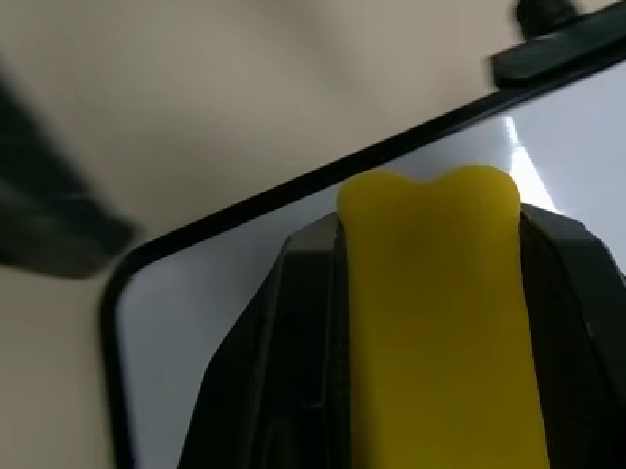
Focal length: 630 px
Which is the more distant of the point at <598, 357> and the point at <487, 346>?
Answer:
point at <487, 346>
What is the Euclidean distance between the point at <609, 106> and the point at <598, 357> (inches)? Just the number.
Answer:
3.2
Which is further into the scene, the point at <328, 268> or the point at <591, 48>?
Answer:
point at <591, 48>
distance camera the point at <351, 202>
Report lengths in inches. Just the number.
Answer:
4.0
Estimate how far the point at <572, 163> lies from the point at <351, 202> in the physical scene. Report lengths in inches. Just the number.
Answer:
2.2
